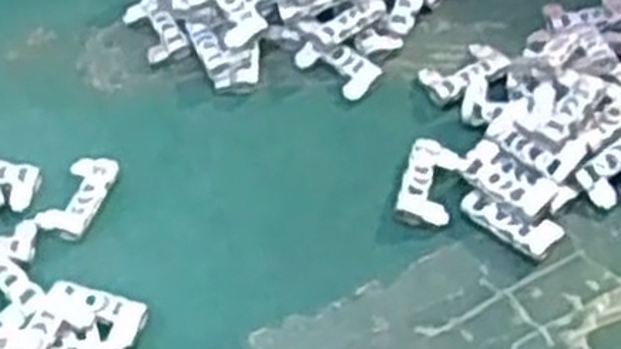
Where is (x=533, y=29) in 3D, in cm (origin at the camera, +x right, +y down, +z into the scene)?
(8.0, -5.3, 41.0)

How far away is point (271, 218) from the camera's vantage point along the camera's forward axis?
0.360 m

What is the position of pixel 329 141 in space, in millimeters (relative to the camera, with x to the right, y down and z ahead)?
(6, -11, 380)

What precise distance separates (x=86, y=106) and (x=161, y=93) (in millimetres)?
27

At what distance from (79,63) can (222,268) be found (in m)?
0.104

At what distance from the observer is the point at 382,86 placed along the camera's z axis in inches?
15.52

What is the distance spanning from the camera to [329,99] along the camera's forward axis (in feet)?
1.283

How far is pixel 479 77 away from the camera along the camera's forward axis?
385 mm

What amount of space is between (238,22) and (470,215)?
4.22 inches

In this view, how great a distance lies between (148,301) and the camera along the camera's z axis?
341mm

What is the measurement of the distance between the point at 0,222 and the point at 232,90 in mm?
92

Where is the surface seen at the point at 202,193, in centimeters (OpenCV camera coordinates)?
(-3.5, 0.6, 36.7)

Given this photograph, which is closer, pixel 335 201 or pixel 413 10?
pixel 335 201

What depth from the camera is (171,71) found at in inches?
15.69

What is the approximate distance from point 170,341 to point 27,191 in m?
0.074

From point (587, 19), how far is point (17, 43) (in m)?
0.206

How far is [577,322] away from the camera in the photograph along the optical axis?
0.337 metres

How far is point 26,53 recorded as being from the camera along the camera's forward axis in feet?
1.325

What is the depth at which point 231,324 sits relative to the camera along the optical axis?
1.107ft
